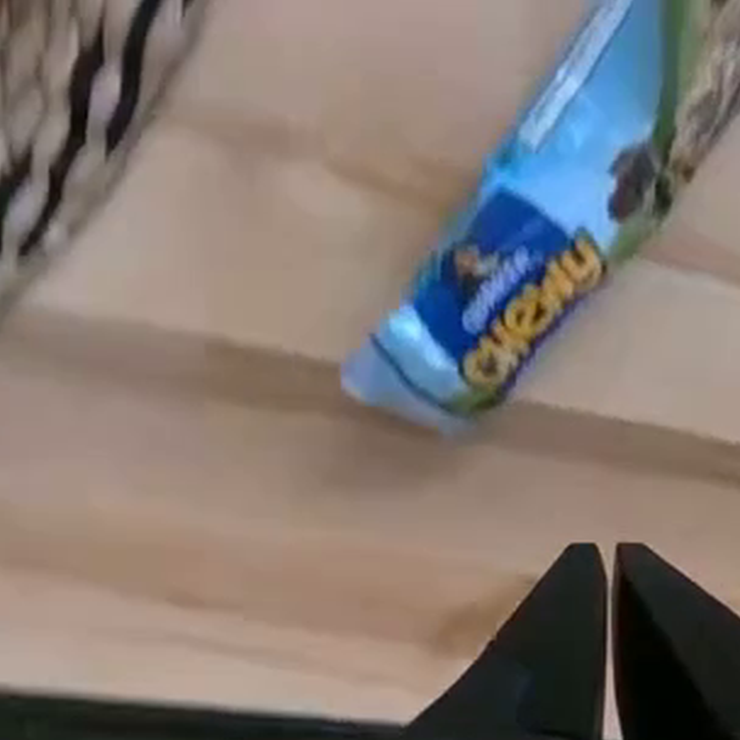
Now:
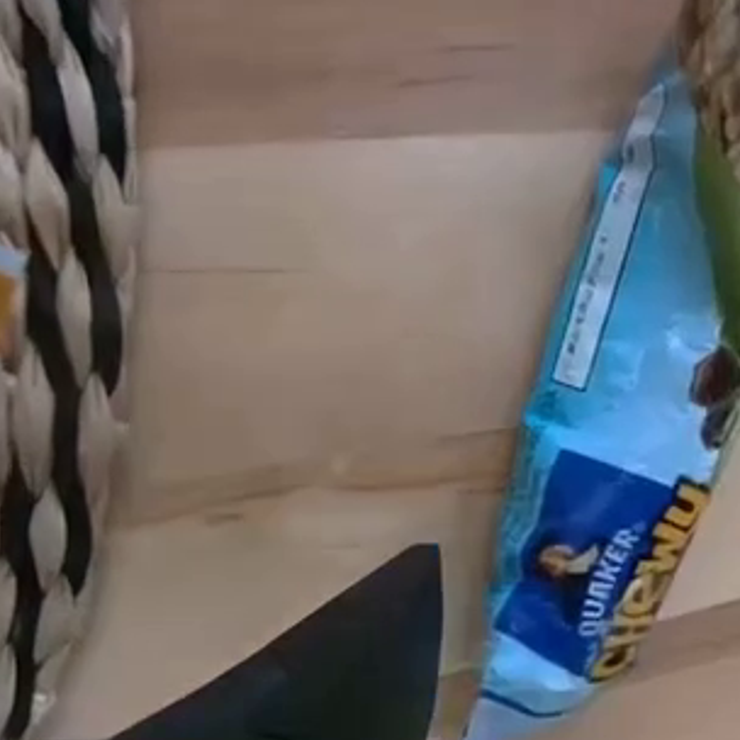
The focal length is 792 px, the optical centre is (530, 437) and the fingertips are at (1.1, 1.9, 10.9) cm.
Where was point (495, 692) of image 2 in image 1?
[382, 344]
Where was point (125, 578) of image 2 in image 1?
[141, 172]
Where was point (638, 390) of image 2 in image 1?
[574, 158]
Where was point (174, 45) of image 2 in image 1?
out of view
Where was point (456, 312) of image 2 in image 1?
[462, 60]
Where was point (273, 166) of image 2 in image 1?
out of view
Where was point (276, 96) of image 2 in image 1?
out of view
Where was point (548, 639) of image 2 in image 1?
[437, 319]
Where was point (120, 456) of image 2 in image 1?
[177, 63]
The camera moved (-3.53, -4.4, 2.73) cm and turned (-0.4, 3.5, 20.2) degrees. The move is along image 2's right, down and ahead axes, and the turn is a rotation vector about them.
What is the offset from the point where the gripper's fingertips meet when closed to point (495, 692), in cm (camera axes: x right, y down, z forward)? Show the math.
Same point in image 1: (382, 344)
Lens distortion: small
Corrected for the turn = (382, 344) rotated by (0.4, -3.5, -20.2) degrees = (308, 403)
Disparity in y = 403 − 692 = -289 px
Pixels from centre = 403 − 437 = -34 px
Depth = (focal length × move down − pixels from centre × move ahead) ÷ disparity = (792 × (-4.4) − (-34) × 2.73) ÷ (-289) = (-3484.8 − (-92.82)) ÷ (-289) = -3391.98 ÷ (-289) = 11.7 cm
Right of the camera = (x − centre x) × depth ÷ focal length = (495 − 530) × 11.7 ÷ 792 = -0.5 cm
Down from the camera = (y − centre y) × depth ÷ focal length = (692 − 437) × 11.7 ÷ 792 = 3.8 cm
Offset = (right, down, depth) − fingertips = (-0.5, 3.8, 11.7) − (1.1, 1.9, 10.9) = (-1.6, 1.9, 0.8) cm
Between the fingers? no
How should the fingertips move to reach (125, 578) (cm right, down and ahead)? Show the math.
Same point in image 1: (141, 172)
Lens distortion: small
Corrected for the turn = (141, 172) rotated by (0.4, -3.5, -20.2) degrees = (7, 321)
Disparity in y = 321 − 578 = -257 px
Pixels from centre = 321 − 437 = -116 px
Depth = (focal length × move down − pixels from centre × move ahead) ÷ disparity = (792 × (-4.4) − (-116) × 2.73) ÷ (-257) = (-3484.8 − (-316.68)) ÷ (-257) = -3168.12 ÷ (-257) = 12.3 cm
Right of the camera = (x − centre x) × depth ÷ focal length = (125 − 530) × 12.3 ÷ 792 = -6.3 cm
Down from the camera = (y − centre y) × depth ÷ focal length = (578 − 437) × 12.3 ÷ 792 = 2.2 cm
Offset = (right, down, depth) − fingertips = (-6.3, 2.2, 12.3) − (1.1, 1.9, 10.9) = (-7.4, 0.3, 1.4) cm
Between the fingers? no
